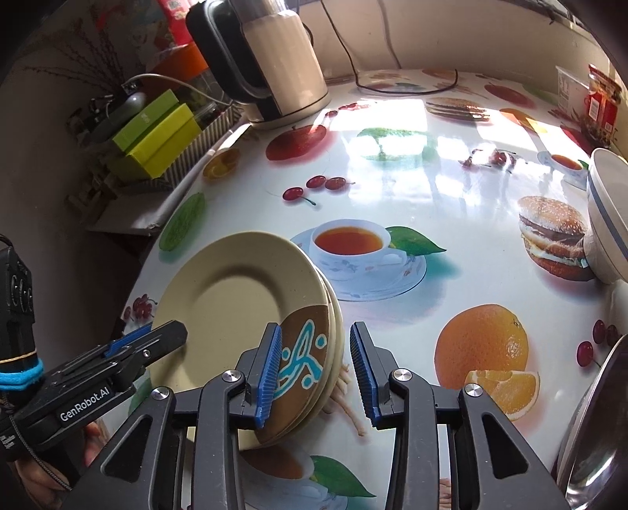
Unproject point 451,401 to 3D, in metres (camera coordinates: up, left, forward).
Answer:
(-0.048, -0.049, 0.066)

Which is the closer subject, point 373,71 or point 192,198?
point 192,198

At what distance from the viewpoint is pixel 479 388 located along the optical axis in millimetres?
63

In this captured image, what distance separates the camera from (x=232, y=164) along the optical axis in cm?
30.1

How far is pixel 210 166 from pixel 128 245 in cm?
72.3

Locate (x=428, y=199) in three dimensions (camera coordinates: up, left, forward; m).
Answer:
(0.053, -0.091, 0.172)

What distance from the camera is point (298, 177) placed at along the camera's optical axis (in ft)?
0.767

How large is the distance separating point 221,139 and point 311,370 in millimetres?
457

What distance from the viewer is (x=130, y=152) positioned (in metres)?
0.293

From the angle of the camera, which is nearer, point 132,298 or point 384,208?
point 384,208

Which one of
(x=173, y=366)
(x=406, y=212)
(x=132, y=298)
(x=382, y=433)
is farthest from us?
(x=132, y=298)

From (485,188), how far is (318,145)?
0.184m

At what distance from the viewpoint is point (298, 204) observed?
0.703 ft

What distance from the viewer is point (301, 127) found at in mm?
294

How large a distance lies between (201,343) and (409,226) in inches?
6.71

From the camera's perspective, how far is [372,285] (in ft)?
0.505

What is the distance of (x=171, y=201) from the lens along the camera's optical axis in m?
0.338
